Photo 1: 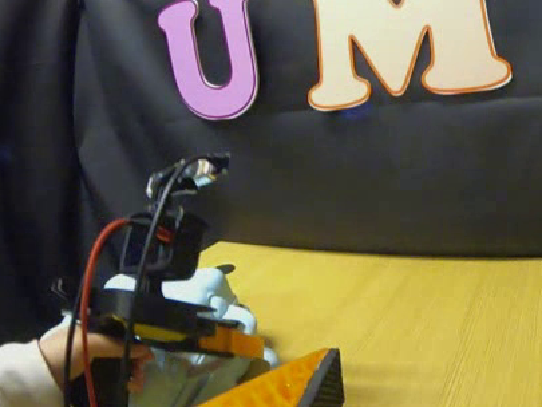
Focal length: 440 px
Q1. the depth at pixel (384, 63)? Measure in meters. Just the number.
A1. 0.707

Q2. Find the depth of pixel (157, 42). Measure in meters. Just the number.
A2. 1.004

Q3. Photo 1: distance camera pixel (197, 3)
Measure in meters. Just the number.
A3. 0.897

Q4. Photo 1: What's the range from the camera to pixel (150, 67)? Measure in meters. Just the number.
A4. 1.031

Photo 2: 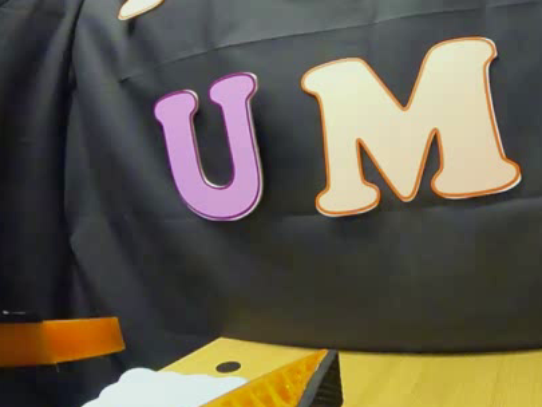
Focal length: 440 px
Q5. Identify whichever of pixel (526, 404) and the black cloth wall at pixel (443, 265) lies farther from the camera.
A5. black cloth wall at pixel (443, 265)

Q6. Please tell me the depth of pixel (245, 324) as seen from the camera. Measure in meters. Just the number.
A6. 0.964

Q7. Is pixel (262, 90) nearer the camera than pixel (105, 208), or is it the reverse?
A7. pixel (262, 90)

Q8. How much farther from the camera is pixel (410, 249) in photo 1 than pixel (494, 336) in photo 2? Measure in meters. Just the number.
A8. 0.134

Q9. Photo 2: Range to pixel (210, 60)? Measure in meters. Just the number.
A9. 0.933

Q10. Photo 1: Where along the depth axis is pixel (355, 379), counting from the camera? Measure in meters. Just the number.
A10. 0.525

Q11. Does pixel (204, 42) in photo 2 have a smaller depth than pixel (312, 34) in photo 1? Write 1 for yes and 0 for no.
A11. 0

